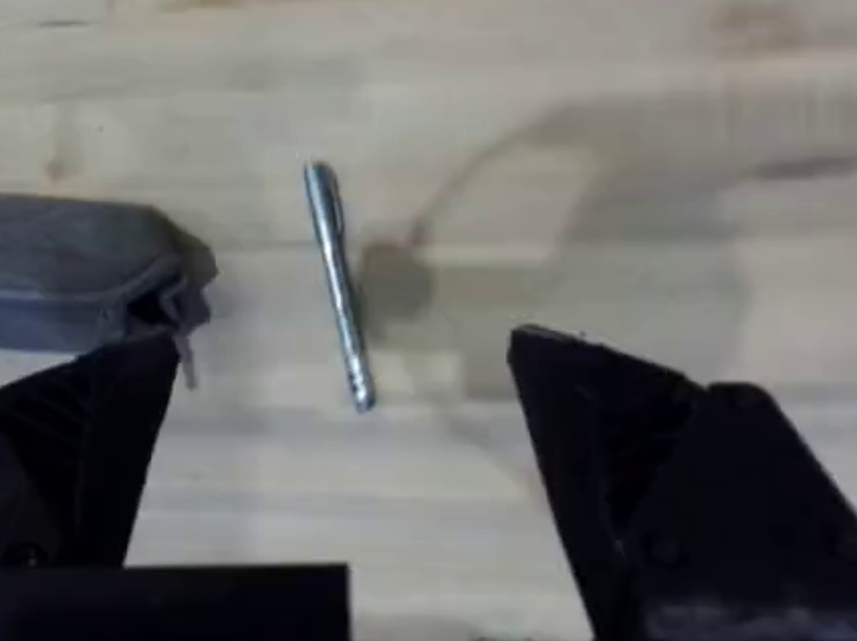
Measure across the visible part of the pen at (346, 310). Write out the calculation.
True size ~ 13.9 cm
Edges: (317, 163), (366, 410)
Size in pixels = sqrt((366 - 317)**2 + (410 - 163)**2) = 252 px
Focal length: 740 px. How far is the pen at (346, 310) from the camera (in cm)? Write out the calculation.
Depth = focal length * true size / size in pixels = 740 * 13.9 / 252 = 40.8 cm
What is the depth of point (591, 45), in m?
0.372
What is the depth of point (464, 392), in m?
0.408
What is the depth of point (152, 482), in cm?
45.6
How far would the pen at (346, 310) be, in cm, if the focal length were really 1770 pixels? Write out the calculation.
Depth = focal length * true size / size in pixels = 1770 * 13.9 / 252 = 97.6 cm
